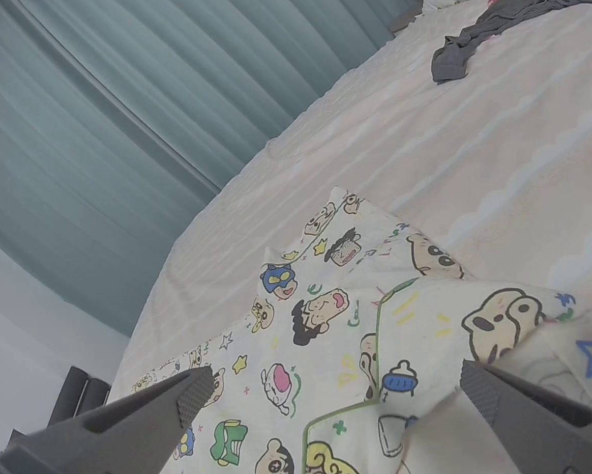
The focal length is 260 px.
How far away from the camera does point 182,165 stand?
1.42 m

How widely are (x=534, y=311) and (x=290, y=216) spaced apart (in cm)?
36.4

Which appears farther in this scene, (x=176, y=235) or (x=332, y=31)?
(x=176, y=235)

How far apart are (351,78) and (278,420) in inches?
40.16

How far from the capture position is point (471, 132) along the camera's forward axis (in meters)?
0.22

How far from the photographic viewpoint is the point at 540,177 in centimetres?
13.8

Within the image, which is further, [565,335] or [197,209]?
[197,209]

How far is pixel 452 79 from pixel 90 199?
1916mm

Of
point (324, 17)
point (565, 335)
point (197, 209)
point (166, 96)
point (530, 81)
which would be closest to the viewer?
point (565, 335)

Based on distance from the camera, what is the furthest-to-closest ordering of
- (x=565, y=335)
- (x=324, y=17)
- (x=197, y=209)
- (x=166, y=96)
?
1. (x=197, y=209)
2. (x=166, y=96)
3. (x=324, y=17)
4. (x=565, y=335)

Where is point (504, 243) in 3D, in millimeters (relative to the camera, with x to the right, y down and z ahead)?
(135, 4, 139)

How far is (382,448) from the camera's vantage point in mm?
107

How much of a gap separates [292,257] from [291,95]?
4.057 ft

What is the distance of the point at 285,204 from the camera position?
0.48m

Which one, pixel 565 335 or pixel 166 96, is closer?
pixel 565 335

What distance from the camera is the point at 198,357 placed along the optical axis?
34.8 centimetres

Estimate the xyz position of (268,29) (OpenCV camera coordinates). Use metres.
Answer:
(-0.163, -1.029, 1.113)

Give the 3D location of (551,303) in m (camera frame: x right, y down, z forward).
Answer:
(0.113, 0.030, 0.083)

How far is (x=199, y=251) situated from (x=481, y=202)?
0.75m

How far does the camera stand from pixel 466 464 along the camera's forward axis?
79 mm

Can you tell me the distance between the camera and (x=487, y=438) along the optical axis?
80mm

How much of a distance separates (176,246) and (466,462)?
1376 mm

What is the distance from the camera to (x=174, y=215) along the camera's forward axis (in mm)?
1571
